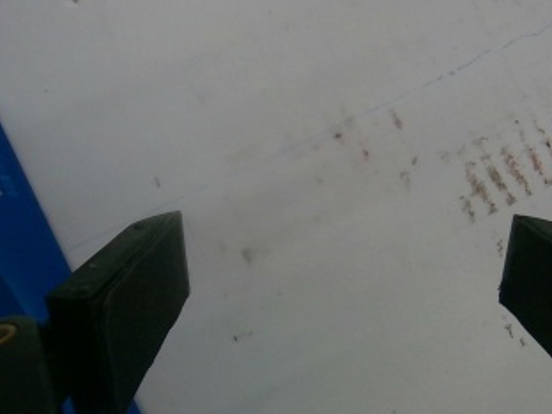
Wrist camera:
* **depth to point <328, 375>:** 20 centimetres
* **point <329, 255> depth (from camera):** 20 centimetres
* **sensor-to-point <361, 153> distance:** 20 centimetres
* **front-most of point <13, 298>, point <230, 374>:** Point <13, 298>
